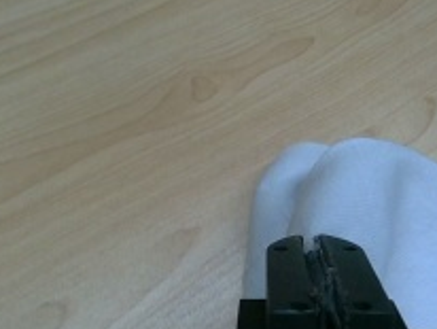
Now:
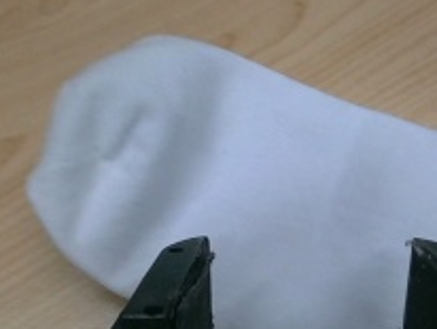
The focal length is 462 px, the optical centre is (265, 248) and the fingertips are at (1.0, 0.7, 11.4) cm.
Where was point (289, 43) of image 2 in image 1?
[426, 142]
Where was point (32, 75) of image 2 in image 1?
[196, 165]
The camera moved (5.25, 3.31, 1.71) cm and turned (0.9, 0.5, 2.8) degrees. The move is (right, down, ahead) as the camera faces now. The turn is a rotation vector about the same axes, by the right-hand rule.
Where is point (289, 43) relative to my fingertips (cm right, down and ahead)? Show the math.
In image 1: (426, 142)
Lens distortion: small
Corrected for the turn = (426, 142) rotated by (-0.9, -0.5, -2.8) degrees = (416, 142)
Shift in x = 416 − 289 = 127 px
Pixels from centre = 416 − 265 = 151 px
Depth = (focal length × move right − pixels from centre × move ahead) / shift = (462 × 5.25 − 151 × 1.71) / 127 = (2425.5 − 258.21) / 127 = 2167.29 / 127 = 17.1 cm
Right of the camera = (x − centre x) × depth / focal length = (289 − 265) × 17.1 / 462 = 0.9 cm
Down from the camera = (y − centre y) × depth / focal length = (43 − 248) × 17.1 / 462 = -7.6 cm
From the fingertips = (right, down, depth) − fingertips = (0.9, -7.6, 17.1) − (1.0, 0.7, 11.4) = (-0.1, -8.3, 5.7) cm
If I closed now, would that point be between the fingertips? no
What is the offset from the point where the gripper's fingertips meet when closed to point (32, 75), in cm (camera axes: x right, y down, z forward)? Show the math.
In image 1: (196, 165)
Lens distortion: small
Corrected for the turn = (196, 165) rotated by (-0.9, -0.5, -2.8) degrees = (188, 176)
Shift in x = 188 − 32 = 156 px
Pixels from centre = 188 − 265 = -77 px
Depth = (focal length × move right − pixels from centre × move ahead) / shift = (462 × 5.25 − (-77) × 1.71) / 156 = (2425.5 − (-131.67)) / 156 = 2557.17 / 156 = 16.4 cm
Right of the camera = (x − centre x) × depth / focal length = (32 − 265) × 16.4 / 462 = -8.3 cm
Down from the camera = (y − centre y) × depth / focal length = (75 − 248) × 16.4 / 462 = -6.1 cm
From the fingertips = (right, down, depth) − fingertips = (-8.3, -6.1, 16.4) − (1.0, 0.7, 11.4) = (-9.3, -6.8, 5.0) cm
If I closed now, would that point be between the fingertips? no
